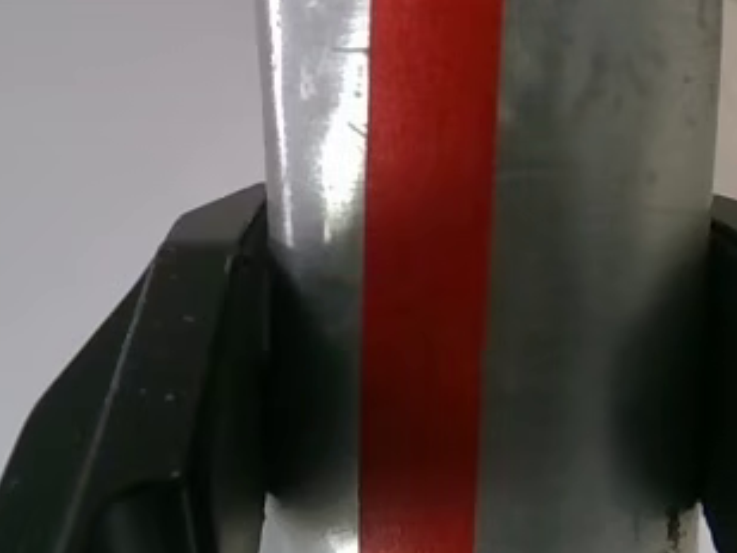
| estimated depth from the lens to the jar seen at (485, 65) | 2.6 inches |
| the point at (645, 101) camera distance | 2.8 inches |
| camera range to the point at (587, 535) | 3.2 inches |
